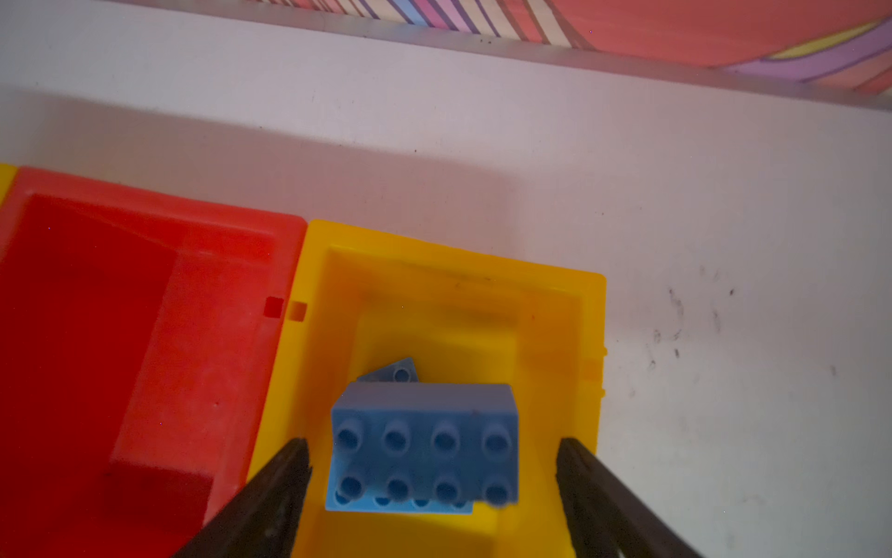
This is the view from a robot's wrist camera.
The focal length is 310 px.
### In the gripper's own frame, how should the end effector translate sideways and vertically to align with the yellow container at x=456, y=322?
The alignment correction needed for the yellow container at x=456, y=322 in the gripper's frame is 0.019 m right and 0.021 m down.

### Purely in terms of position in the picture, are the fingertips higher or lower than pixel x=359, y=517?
The fingertips are higher in the picture.

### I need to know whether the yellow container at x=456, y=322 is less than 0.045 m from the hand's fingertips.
no

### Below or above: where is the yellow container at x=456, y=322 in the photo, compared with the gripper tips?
In the photo, the yellow container at x=456, y=322 is above the gripper tips.

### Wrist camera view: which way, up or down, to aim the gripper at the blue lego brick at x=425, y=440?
For the fingers to point right at the blue lego brick at x=425, y=440, the wrist-cam view says move up.

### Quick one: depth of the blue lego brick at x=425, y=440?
From the lens, the blue lego brick at x=425, y=440 is about 0.085 m away.

